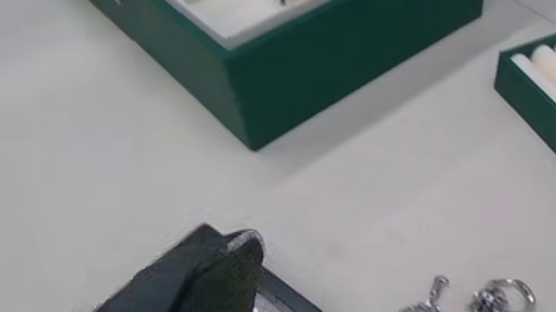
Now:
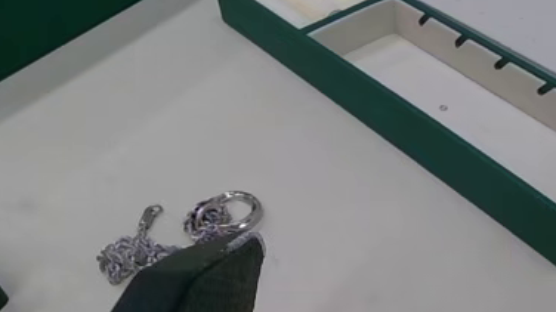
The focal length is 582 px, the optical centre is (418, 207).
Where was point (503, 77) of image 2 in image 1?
out of view
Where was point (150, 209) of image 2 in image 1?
[438, 279]
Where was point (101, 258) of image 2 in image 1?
out of view
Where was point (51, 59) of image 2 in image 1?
[349, 105]
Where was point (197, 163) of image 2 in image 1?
[477, 241]
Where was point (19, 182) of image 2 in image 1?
[331, 228]
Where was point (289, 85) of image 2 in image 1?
[555, 171]
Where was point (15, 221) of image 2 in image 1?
[330, 266]
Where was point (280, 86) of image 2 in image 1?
[547, 171]
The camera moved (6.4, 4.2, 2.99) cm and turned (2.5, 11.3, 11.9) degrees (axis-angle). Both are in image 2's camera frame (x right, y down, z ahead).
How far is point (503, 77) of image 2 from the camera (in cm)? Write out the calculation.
In image 1: out of view, so can't triangulate
Depth ≈ 24.6 cm
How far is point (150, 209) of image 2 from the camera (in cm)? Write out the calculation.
In image 1: (438, 279)
Lens distortion: small
Without the rotation = (438, 279) rotated by (-2.5, -11.3, -11.9) degrees = (340, 312)
Disparity in x = 340 - 150 = 190 px
Pixels from centre = 340 - 418 = -78 px
Depth = (focal length · move right - pixels from centre · move ahead) / disparity = (582 · 6.4 - (-78) · 2.99) / 190 = (3724.8 - (-233.22)) / 190 = 3958.02 / 190 = 20.8 cm
